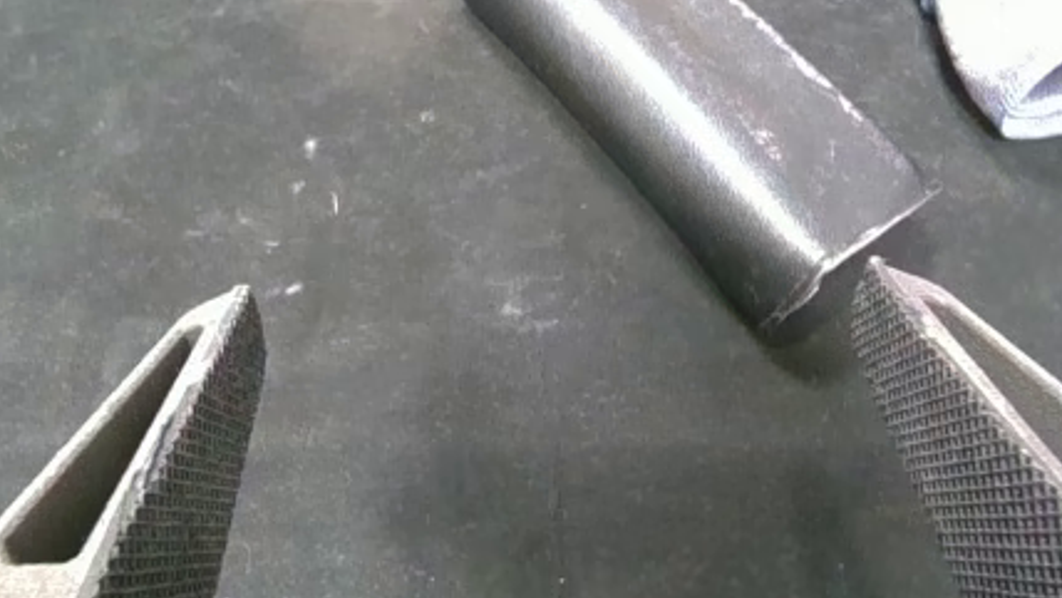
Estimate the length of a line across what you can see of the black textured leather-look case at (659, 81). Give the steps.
Actual size ≈ 6.7 cm
Opposite edges: (599, 142), (741, 0)
Size in pixels = √((741 − 599)² + (142 − 0)²) = 201 px
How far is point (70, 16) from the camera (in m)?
0.300
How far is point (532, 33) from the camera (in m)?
0.262
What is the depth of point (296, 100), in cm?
27.8
